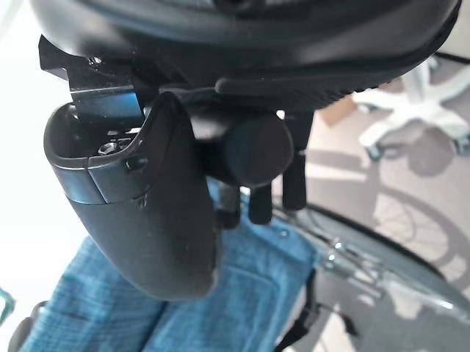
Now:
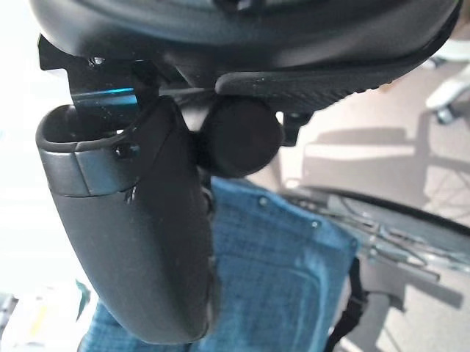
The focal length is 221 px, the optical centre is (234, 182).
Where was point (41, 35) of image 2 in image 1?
on the gripper
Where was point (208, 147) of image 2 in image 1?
moved
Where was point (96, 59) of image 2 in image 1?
on the gripper
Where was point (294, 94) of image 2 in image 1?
on the gripper
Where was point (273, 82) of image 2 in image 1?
on the gripper
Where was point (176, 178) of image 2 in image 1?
on the gripper
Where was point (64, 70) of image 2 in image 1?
on the gripper
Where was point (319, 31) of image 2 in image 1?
on the gripper
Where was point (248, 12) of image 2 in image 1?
on the gripper
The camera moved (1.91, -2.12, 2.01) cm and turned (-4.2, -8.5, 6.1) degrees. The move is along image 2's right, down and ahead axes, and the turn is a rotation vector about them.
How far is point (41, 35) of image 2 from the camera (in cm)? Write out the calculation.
Same point in image 1: it moves with the camera, so can't triangulate
Depth by eye ≈ 5.0 cm
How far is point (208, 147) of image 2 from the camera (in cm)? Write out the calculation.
Same point in image 1: it moved, so can't triangulate
Depth by eye ≈ 7.2 cm
